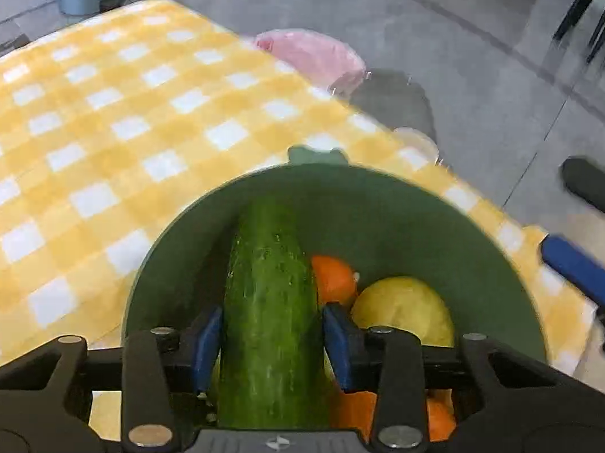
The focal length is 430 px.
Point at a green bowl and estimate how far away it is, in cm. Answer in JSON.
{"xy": [418, 219], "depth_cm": 20.8}
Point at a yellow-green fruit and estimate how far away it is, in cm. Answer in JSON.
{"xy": [407, 313], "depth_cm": 19.2}
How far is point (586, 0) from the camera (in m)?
1.816
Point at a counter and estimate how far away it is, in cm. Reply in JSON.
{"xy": [48, 151], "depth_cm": 29.9}
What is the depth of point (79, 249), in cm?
24.7
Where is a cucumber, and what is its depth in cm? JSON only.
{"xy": [270, 316], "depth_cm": 12.7}
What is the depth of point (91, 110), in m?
0.334
